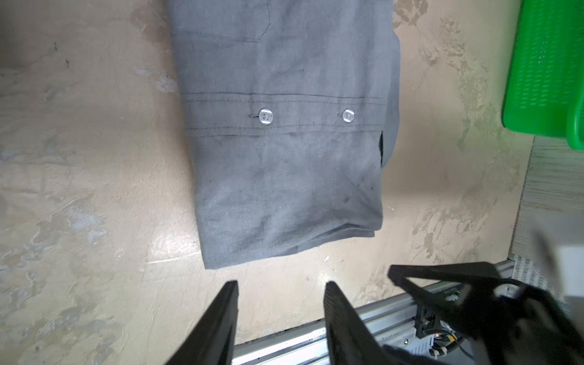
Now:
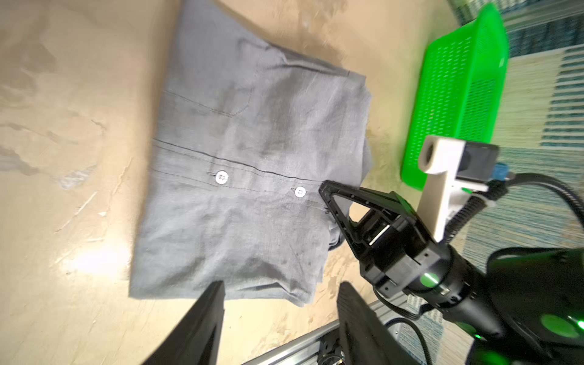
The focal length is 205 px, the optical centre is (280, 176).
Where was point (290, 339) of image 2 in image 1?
[388, 295]
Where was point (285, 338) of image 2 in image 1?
[383, 292]
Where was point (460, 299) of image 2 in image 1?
moved
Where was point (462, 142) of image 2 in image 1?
moved
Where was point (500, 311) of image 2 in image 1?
moved
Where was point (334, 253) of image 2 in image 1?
[430, 205]
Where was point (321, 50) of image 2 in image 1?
out of view
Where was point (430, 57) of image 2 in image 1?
out of view
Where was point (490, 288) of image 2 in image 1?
moved
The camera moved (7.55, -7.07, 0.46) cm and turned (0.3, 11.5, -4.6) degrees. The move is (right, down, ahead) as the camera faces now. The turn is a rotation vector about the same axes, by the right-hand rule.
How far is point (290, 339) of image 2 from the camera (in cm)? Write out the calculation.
In image 1: (388, 295)
Lens distortion: small, but non-square pixels can throw off triangulation
Depth by eye ~ 35.9 cm
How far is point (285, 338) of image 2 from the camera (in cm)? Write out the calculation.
In image 1: (383, 292)
Lens distortion: small, but non-square pixels can throw off triangulation
Depth by eye ~ 35.2 cm
